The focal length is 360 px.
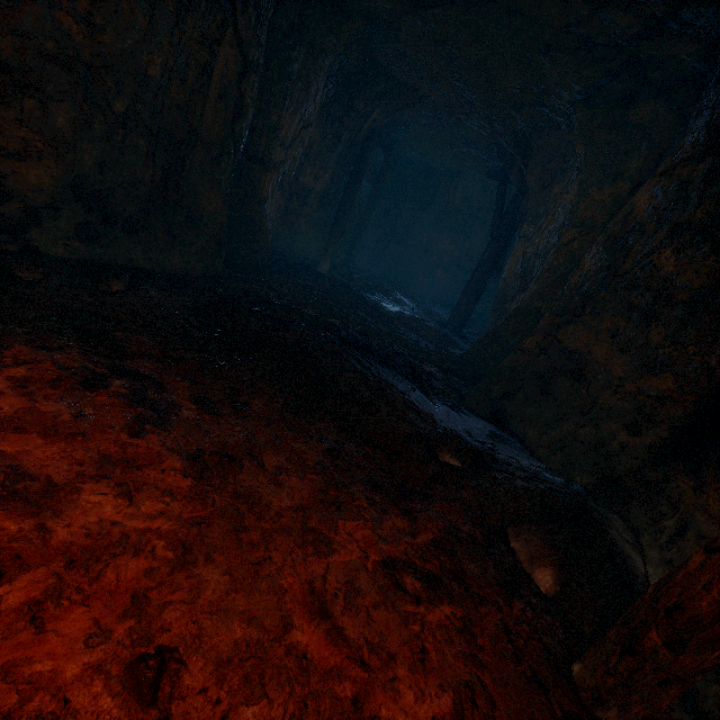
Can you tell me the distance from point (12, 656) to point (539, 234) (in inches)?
321

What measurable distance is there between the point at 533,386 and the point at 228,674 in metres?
4.05

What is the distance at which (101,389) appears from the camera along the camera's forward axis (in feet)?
6.75

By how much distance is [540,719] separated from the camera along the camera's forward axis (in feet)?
4.38

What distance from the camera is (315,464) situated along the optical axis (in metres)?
2.35

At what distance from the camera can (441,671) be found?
1.33 metres

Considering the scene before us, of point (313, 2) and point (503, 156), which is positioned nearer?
point (313, 2)

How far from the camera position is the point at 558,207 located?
6492 mm

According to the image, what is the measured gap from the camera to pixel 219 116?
4.45 meters

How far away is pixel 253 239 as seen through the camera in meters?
6.28

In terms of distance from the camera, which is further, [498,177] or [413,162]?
[413,162]

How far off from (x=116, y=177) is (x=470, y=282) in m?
8.32

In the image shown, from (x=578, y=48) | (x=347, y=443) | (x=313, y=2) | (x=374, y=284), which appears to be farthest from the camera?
(x=374, y=284)

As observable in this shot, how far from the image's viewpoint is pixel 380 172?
11.6 meters

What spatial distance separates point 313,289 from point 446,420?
4.35 meters

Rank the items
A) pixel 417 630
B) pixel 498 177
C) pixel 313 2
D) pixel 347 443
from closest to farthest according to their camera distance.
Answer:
pixel 417 630, pixel 347 443, pixel 313 2, pixel 498 177

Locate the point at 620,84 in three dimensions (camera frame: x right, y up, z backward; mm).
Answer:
(3479, 3674, -4809)

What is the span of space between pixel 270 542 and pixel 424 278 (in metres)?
14.0

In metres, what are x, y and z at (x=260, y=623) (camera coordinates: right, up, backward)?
(-0.36, -0.96, -1.31)

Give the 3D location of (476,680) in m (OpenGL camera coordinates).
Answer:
(0.43, -1.19, -1.34)

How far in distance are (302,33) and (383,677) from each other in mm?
7563

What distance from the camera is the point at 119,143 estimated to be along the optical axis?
3646 millimetres

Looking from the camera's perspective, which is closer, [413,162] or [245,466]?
[245,466]
